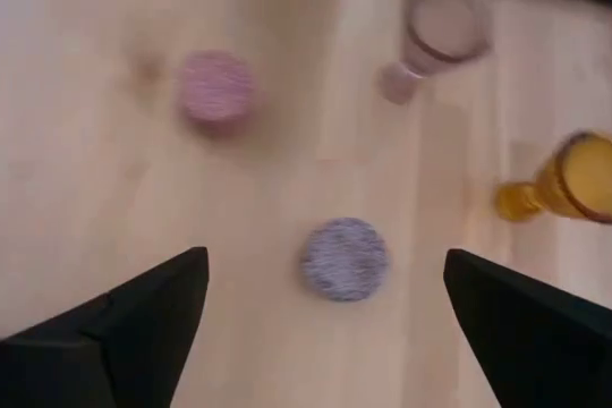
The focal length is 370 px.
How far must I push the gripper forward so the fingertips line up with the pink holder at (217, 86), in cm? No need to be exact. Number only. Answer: 20
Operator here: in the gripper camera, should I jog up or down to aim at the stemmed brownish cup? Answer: up
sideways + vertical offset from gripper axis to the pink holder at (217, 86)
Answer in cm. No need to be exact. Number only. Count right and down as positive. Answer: -7, -4
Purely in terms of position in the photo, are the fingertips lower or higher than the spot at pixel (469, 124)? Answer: lower
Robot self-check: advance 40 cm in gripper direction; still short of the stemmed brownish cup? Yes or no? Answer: no
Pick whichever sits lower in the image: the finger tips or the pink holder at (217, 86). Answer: the finger tips
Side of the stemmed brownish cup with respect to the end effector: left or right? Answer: right
